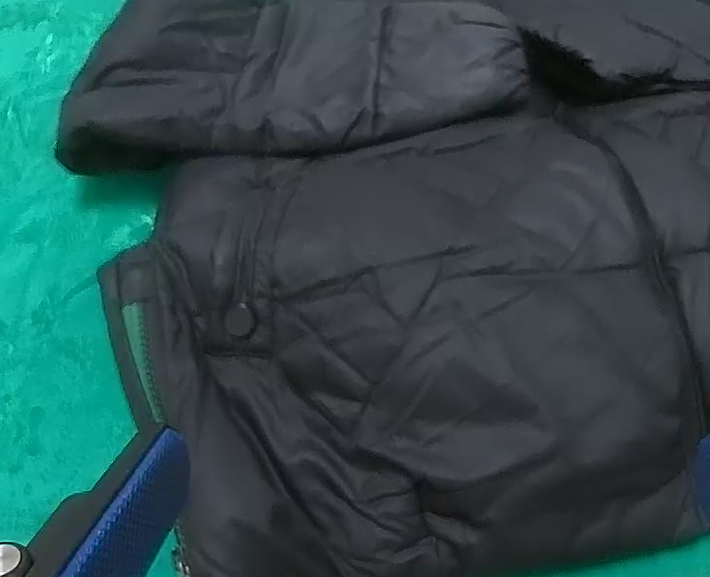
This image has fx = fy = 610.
Pixel <317, 507> appears at a camera distance of 0.243 m.
The distance from the camera to pixel <434, 239> is 0.269 m.
Looking through the camera, pixel <321, 178> is about 0.323 m away.
Along the camera's viewing axis, pixel <268, 445> is 0.256 m out.
Measured from the camera, pixel <62, 295> is 0.349 m away.
Pixel <167, 99> has a depth from the camera of 0.371 m.
Pixel <319, 242> sits 0.271 m from the camera.
